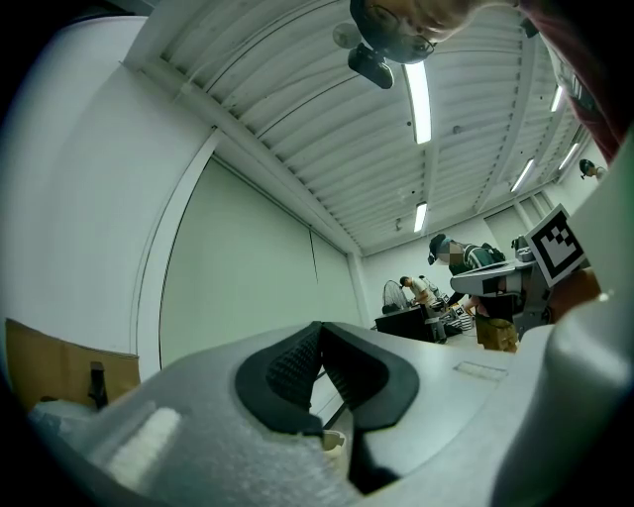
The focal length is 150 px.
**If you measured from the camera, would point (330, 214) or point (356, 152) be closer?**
Point (356, 152).

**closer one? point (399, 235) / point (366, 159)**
Point (366, 159).

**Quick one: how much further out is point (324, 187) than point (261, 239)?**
73cm.

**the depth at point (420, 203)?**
216cm.

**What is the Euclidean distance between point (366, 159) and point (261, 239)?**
163cm.

